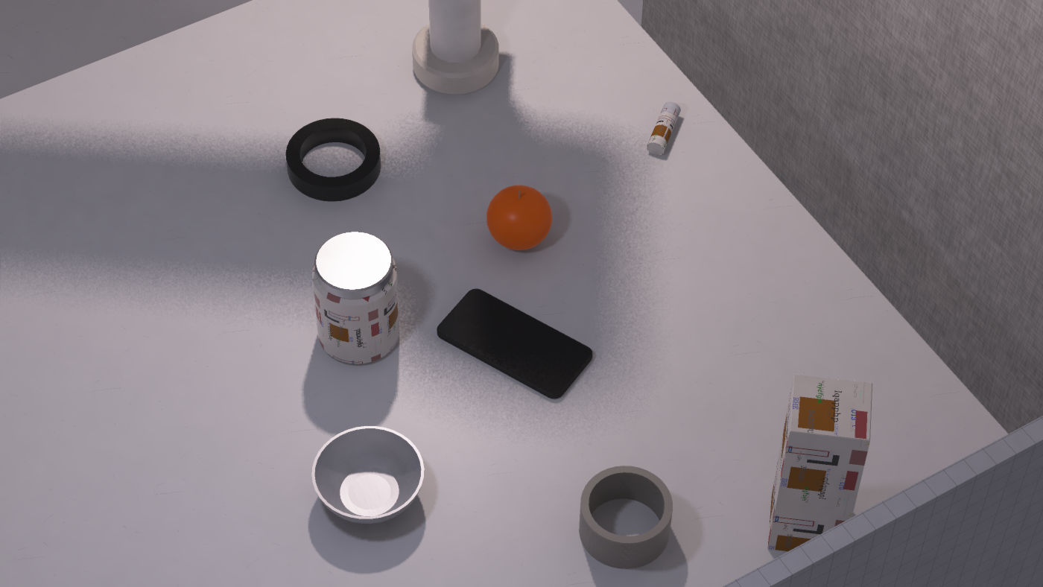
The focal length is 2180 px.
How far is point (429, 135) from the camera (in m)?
2.554
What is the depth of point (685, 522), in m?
2.222
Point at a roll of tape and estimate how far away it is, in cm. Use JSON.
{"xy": [334, 184], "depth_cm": 247.2}
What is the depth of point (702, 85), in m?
3.079
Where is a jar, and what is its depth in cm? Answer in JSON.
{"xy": [356, 297], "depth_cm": 225.3}
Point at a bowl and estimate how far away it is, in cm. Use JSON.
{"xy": [368, 474], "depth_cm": 224.9}
